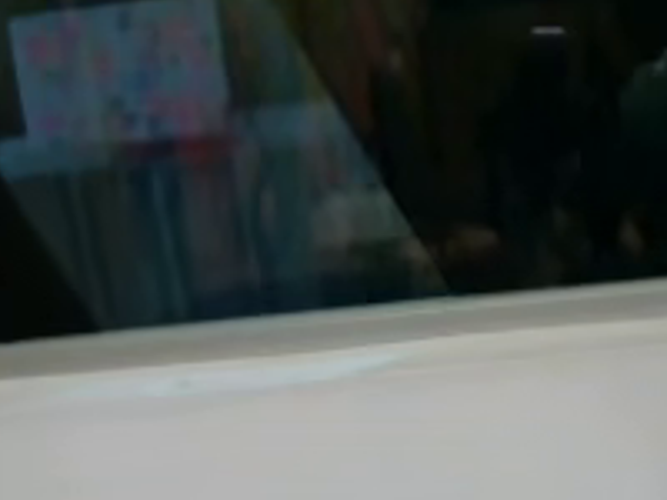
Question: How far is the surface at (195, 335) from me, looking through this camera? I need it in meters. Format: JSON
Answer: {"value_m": 0.640}

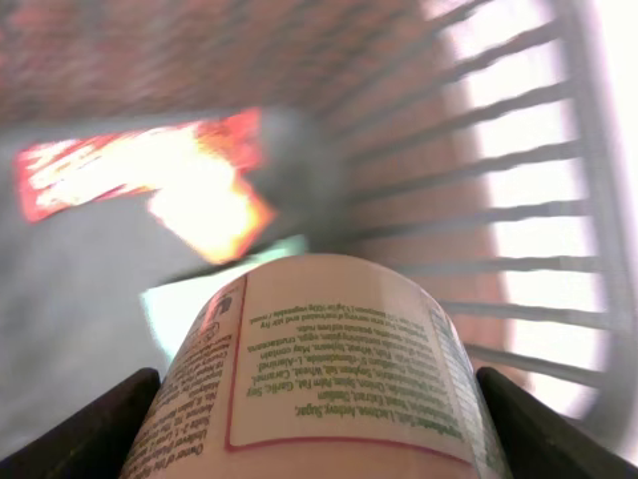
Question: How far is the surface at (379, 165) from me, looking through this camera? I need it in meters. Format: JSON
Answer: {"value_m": 0.383}

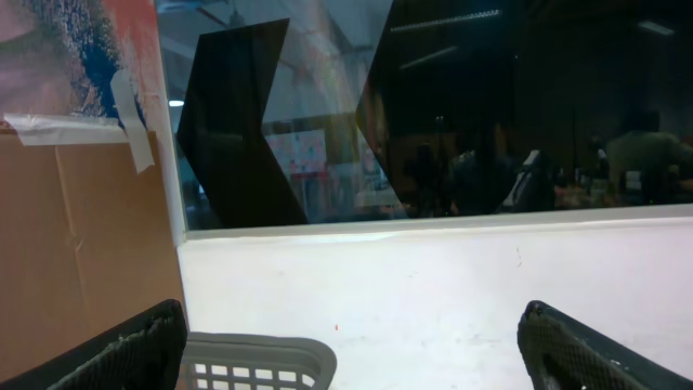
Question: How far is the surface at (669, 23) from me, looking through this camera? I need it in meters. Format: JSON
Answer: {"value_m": 0.574}

